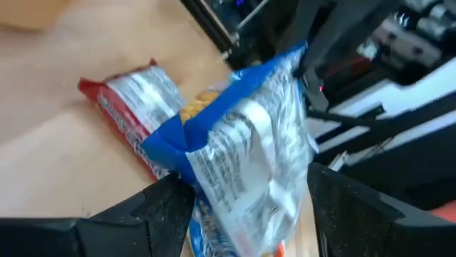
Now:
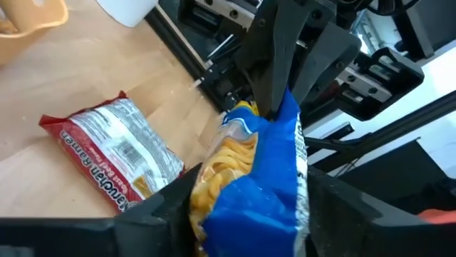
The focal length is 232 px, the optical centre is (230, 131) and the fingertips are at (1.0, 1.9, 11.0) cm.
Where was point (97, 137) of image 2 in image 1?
[131, 102]
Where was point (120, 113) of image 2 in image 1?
[152, 80]
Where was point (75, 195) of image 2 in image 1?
[113, 158]
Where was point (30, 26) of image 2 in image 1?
out of view
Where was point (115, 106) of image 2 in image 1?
[147, 72]
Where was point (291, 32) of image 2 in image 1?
out of view
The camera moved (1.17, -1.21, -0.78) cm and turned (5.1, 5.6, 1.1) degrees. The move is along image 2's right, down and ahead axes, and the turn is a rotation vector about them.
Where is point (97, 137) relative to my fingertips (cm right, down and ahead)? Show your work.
In image 1: (131, 102)
Lens distortion: small
Corrected for the turn = (131, 102) rotated by (-5.1, -5.6, -1.1) degrees = (103, 124)
Parallax in y = 124 − 137 = -13 px
Pixels from centre = 124 − 131 = -7 px
Depth = (focal length × move down − pixels from centre × move ahead) ÷ parallax = (232 × (-1.21) − (-7) × (-0.78)) ÷ (-13) = (-280.72 − 5.46) ÷ (-13) = -286.18 ÷ (-13) = 22.0 cm
Right of the camera = (x − centre x) × depth ÷ focal length = (97 − 230) × 22.0 ÷ 232 = -12.6 cm
Down from the camera = (y − centre y) × depth ÷ focal length = (137 − 131) × 22.0 ÷ 232 = 0.6 cm
From the fingertips = (right, down, depth) − fingertips = (-12.6, 0.6, 22.0) − (1.0, 1.9, 11.0) = (-13.6, -1.3, 11.0) cm
Between the fingers? no
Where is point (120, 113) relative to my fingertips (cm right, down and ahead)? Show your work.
In image 1: (152, 80)
Lens distortion: small, but the point shifts too little to triangulate reliably
Estimated depth ≈ 25.4 cm
Right of the camera = (x − centre x) × depth ÷ focal length = (120 − 230) × 25.4 ÷ 232 = -12.0 cm
Down from the camera = (y − centre y) × depth ÷ focal length = (113 − 131) × 25.4 ÷ 232 = -2.0 cm
From the fingertips = (right, down, depth) − fingertips = (-12.0, -2.0, 25.4) − (1.0, 1.9, 11.0) = (-13.0, -3.9, 14.4) cm
Between the fingers? no
